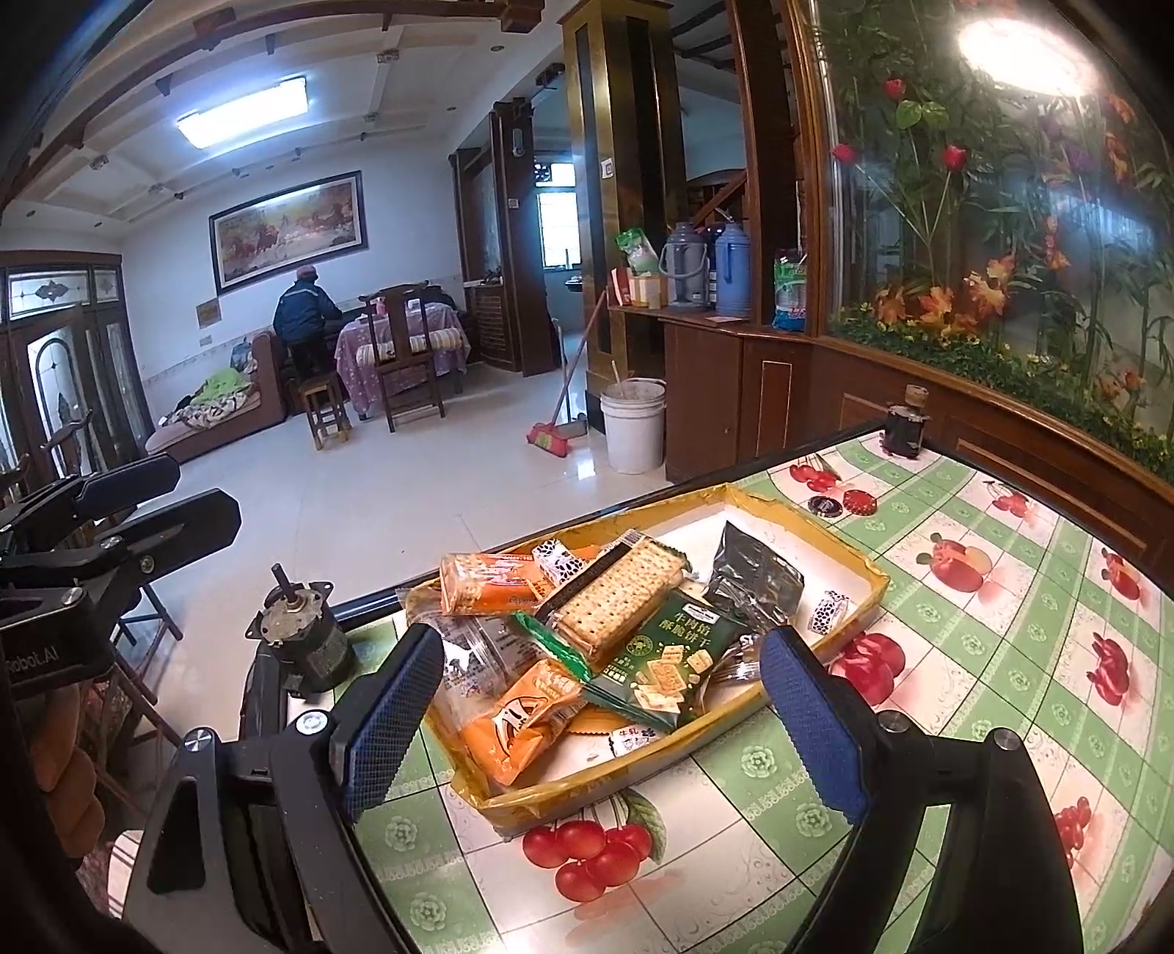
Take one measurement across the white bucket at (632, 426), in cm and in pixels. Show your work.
Physical span ≈ 45.3 cm
Edge pixels: (632, 378), (632, 474)
Apparent span = 474 − 378 = 96 px
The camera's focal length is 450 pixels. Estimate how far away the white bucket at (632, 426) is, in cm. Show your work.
Depth = focal length × physical span / apparent span = 450 × 45.3 / 96 = 212.3 cm
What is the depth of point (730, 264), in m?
1.412
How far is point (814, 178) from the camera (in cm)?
100.6
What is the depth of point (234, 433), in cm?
326.6
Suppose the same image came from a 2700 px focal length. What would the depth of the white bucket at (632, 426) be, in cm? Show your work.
Depth = focal length × physical span / apparent span = 2700 × 45.3 / 96 = 1274.1 cm
